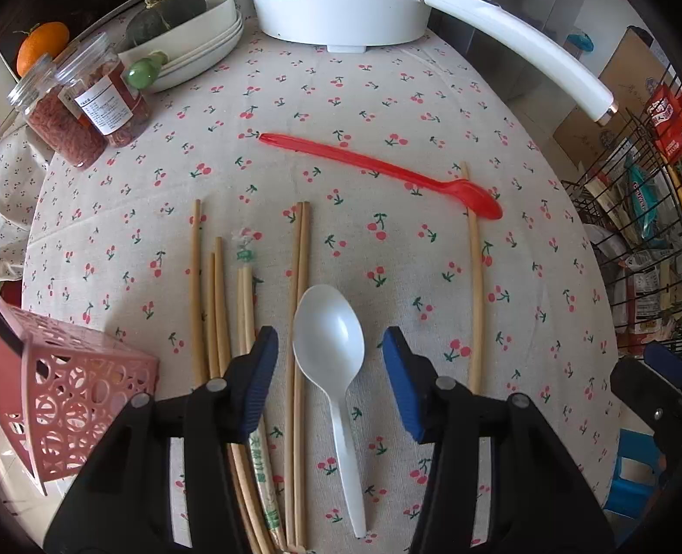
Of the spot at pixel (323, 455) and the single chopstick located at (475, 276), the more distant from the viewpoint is the single chopstick located at (475, 276).
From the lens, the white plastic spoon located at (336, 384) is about 13.0 cm away.
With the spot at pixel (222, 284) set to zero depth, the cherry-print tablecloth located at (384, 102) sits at 4.5 cm.
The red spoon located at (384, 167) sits 16.9 cm from the camera.
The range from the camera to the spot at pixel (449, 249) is 15.8 cm.
